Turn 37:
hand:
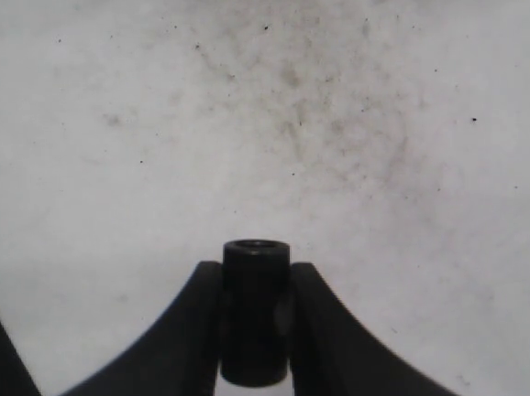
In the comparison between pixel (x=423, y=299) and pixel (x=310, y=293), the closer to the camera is pixel (x=310, y=293).
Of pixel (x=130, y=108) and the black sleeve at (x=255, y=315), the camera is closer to the black sleeve at (x=255, y=315).
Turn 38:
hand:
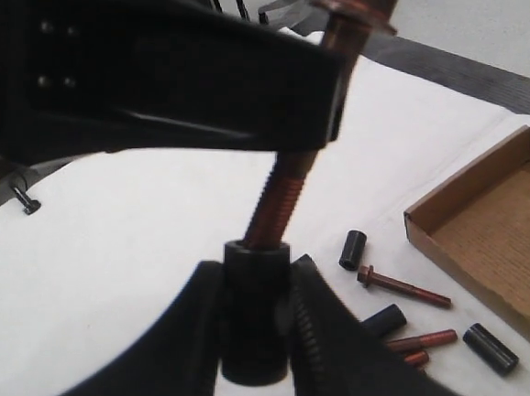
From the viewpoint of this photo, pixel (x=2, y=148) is 10.1 centimetres away.
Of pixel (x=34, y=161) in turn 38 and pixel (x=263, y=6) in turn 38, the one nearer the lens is pixel (x=34, y=161) in turn 38.
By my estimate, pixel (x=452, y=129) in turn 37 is 35.9 centimetres from the camera.
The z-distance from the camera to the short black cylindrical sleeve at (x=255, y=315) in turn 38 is 10.8 centimetres.
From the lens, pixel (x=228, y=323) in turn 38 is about 11.1 centimetres away.
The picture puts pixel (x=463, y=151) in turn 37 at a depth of 35.9 centimetres.
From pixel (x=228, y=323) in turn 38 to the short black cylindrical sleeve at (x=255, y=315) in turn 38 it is 0.8 centimetres.
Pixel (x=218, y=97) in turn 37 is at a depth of 32.4 centimetres.
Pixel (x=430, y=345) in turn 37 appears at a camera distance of 34.0 centimetres.
